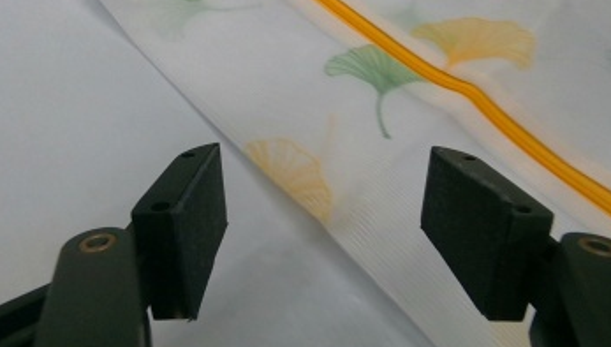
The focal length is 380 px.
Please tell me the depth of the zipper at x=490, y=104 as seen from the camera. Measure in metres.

Estimated at 0.173 metres.

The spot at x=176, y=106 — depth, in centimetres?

The spot at x=176, y=106 sits about 17.2 centimetres away.

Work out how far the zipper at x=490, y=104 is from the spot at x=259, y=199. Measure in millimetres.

Looks like 112 millimetres.

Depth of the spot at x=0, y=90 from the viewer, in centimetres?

17.5 centimetres, roughly.

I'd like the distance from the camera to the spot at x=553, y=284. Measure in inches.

That's 2.7 inches.

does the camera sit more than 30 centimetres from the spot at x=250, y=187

no

